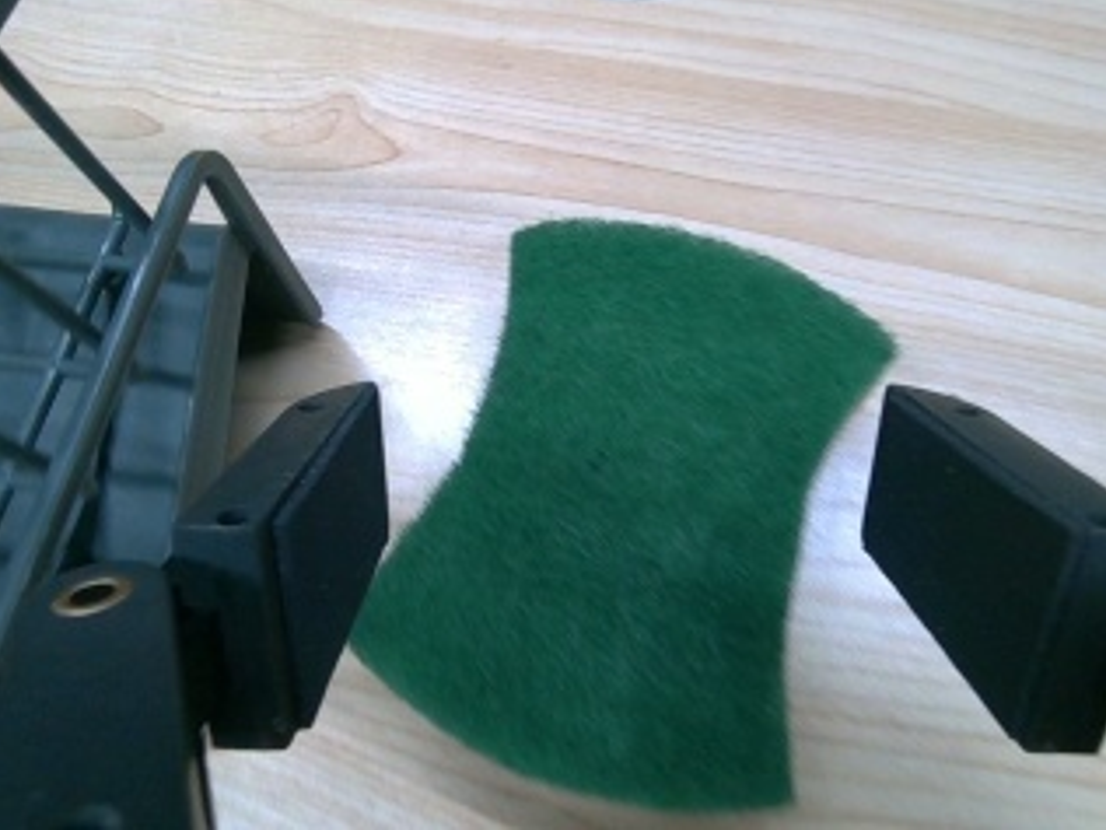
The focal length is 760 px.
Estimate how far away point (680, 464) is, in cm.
13.0
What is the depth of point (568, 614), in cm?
12.1
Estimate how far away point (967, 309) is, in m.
0.169
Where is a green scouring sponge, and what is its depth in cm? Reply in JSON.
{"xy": [568, 628], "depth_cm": 12.0}
